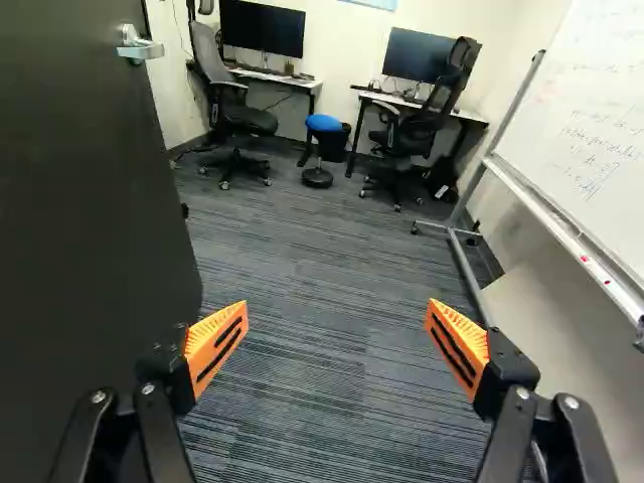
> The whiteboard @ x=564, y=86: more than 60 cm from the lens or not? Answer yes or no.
yes
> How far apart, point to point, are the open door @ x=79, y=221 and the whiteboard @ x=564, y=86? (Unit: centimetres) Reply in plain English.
Measured point to point, the open door @ x=79, y=221 and the whiteboard @ x=564, y=86 are 177 cm apart.
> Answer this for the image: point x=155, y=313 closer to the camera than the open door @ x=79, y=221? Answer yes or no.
no
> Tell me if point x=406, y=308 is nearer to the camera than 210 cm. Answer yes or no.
yes
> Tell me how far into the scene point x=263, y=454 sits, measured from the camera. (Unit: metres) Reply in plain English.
From where the picture was taken, point x=263, y=454 is about 0.78 m away.
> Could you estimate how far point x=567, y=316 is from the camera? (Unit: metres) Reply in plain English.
The camera sees point x=567, y=316 at a depth of 0.94 m.
